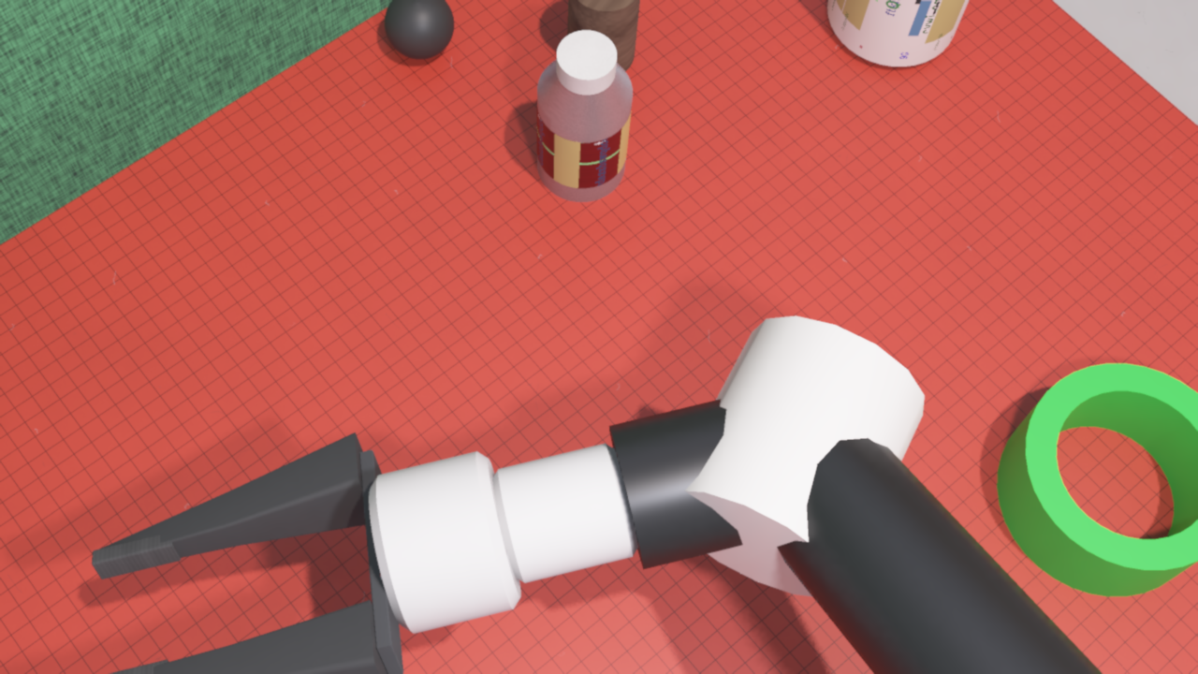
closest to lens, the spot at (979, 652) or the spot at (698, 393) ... spot at (979, 652)
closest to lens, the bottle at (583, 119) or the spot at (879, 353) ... spot at (879, 353)
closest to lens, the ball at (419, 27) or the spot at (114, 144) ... ball at (419, 27)
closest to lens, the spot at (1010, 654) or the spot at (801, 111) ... spot at (1010, 654)
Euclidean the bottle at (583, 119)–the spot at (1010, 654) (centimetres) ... 36.4
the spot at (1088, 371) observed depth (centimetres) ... 71.0
